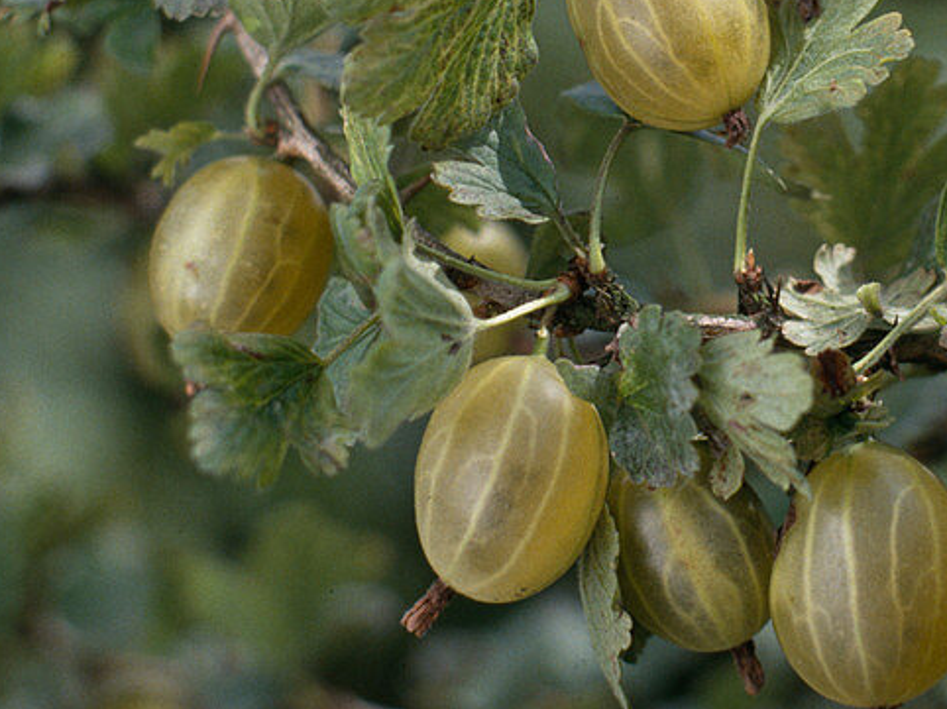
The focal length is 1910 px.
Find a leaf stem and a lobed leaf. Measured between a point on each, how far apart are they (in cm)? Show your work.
Leaf stem: at (600, 197), depth ≈ 15.6 cm
Lobed leaf: at (435, 10), depth ≈ 16.0 cm
Offset across the image ≈ 2.1 cm
Depth offset = 16.0 − 15.6 = 0.4 cm
Straight-line distance = √(offset across the image² + depth offset²) = √(2.1² + 0.4²) = 2.1 cm
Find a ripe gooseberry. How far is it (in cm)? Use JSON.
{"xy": [873, 582], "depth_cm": 15.3}
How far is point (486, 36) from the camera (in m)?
0.162
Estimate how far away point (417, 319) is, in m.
0.147
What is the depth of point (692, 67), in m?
0.159
